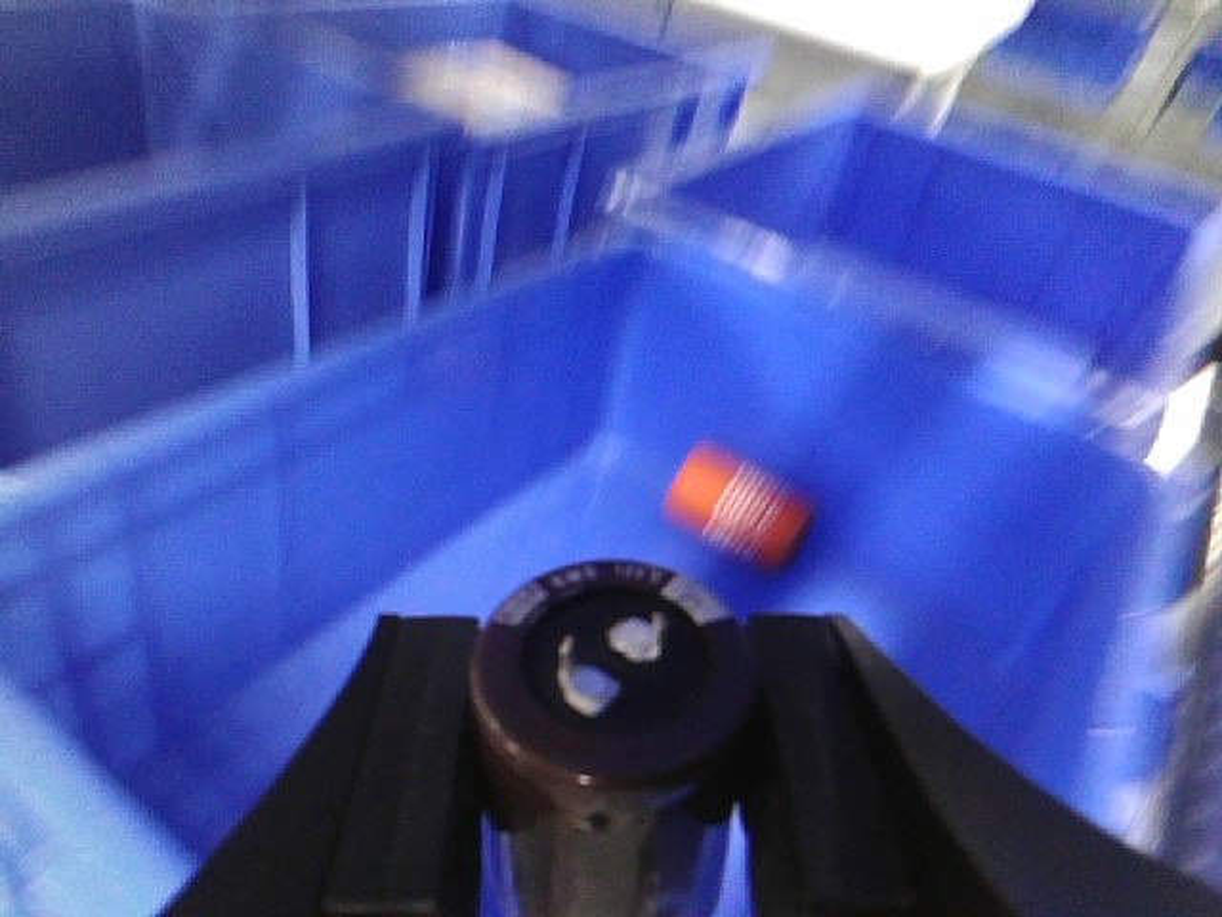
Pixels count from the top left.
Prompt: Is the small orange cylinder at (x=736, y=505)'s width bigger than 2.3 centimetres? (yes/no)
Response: yes

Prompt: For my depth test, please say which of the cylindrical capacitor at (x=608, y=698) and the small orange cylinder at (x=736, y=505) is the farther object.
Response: the small orange cylinder

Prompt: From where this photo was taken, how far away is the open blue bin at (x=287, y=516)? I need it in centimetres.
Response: 39.9 centimetres

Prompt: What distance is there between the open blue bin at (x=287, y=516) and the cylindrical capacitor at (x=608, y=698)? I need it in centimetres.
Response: 33.4 centimetres

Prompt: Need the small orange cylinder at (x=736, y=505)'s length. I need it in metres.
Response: 0.081 metres

